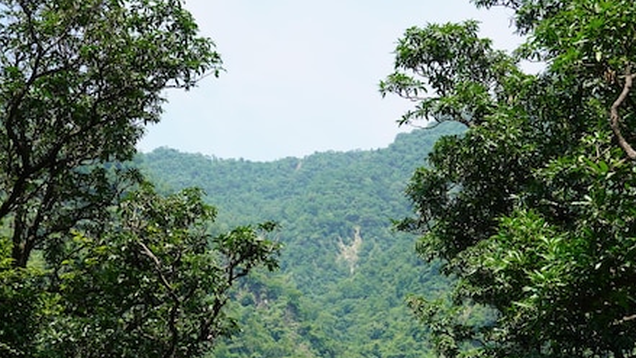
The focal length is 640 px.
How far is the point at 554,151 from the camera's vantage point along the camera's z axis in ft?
26.9

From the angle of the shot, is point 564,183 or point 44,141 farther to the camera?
point 44,141

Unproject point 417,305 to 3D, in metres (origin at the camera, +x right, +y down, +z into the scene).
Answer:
(1.59, 2.03, 10.38)

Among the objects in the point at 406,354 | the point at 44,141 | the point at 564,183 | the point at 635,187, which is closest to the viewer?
the point at 635,187

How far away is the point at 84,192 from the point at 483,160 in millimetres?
6068

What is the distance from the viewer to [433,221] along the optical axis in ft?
33.3

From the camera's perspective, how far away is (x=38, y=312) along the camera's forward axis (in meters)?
7.62

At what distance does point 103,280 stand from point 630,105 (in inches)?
252

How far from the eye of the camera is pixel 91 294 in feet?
28.6

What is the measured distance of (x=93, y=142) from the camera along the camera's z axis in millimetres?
8821

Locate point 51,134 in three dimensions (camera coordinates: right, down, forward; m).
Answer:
(-3.65, -0.62, 8.49)

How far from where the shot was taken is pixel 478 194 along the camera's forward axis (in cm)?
940

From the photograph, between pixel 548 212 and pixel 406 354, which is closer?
pixel 548 212

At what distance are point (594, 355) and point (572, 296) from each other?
3.68m

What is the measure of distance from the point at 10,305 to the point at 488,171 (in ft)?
21.1

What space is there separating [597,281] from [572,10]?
2234mm

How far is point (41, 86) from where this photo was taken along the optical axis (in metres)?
7.40

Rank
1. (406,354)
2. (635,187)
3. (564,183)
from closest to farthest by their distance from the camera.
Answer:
(635,187)
(564,183)
(406,354)

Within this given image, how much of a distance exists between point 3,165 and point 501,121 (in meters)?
6.89

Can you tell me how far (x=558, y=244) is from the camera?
17.4ft

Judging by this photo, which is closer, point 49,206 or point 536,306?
point 536,306

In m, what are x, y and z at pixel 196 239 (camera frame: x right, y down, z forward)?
(-1.64, 0.82, 8.46)

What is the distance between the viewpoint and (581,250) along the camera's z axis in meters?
5.09
